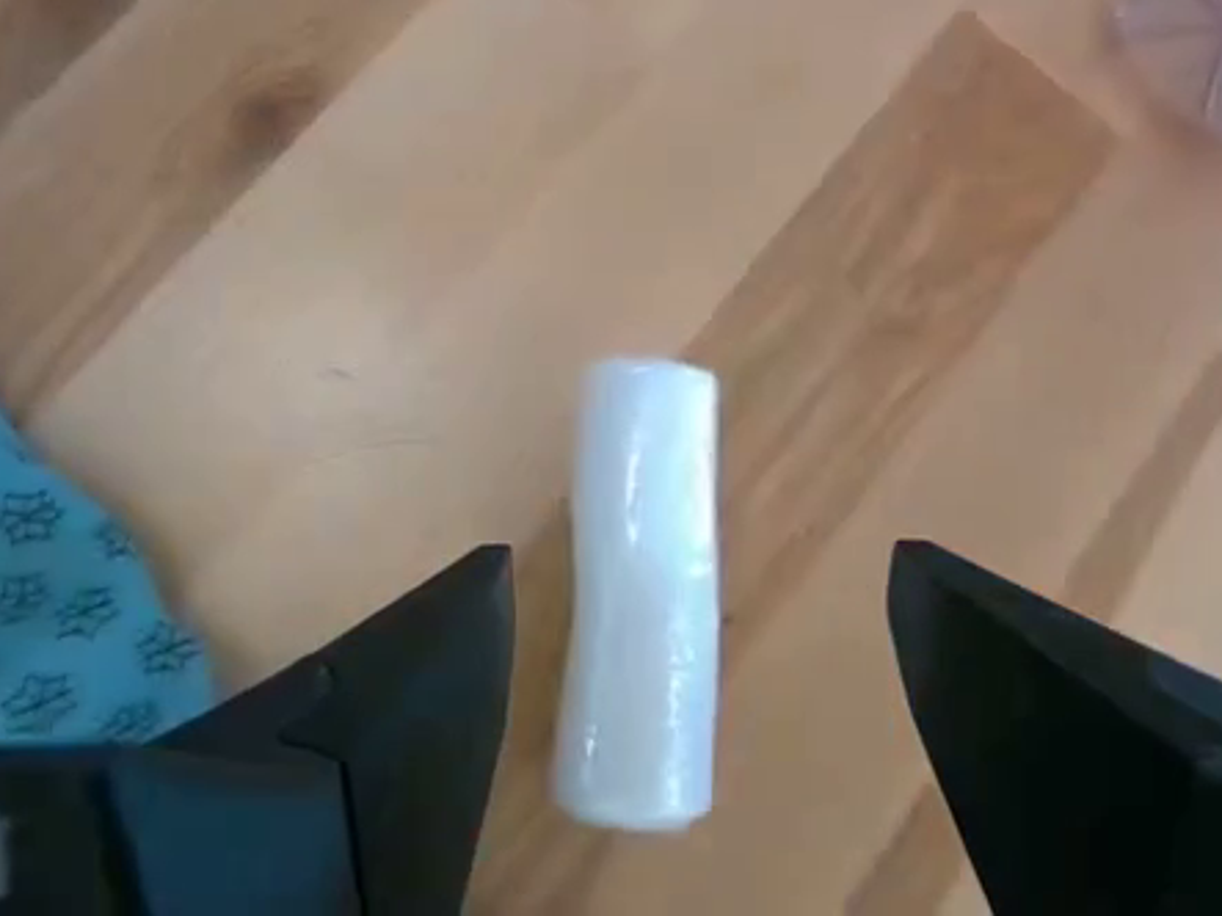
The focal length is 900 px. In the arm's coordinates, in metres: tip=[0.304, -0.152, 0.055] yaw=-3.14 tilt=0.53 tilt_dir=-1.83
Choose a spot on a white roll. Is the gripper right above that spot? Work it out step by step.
White roll: pixel (641, 594)
Where the gripper would land: (641, 582)
Offset right in the image ≈ 0.000 m
Offset up in the image ≈ -0.002 m
Image right, in the arm's axes = (cos(yaw), sin(yaw)) = (cos(-3.14), sin(-3.14)) = (-1.000, -0.002)
Image up, in the arm's axes = (-sin(yaw), cos(yaw)) = (0.002, -1.000)
Move = offset right * image right + offset up * image up = 0.000 * (-1.000, -0.002) + (-0.002) * (0.002, -1.000) = (0.000, 0.002) m
Target = tip + move = (0.304, -0.152) + (0.000, 0.002) = (0.304, -0.150) m
Distance to move = sqrt(0.000^2 + 0.002^2) = 0.002 m
Lined up (within 0.02 m)? 0.002 < 0.02, so yes
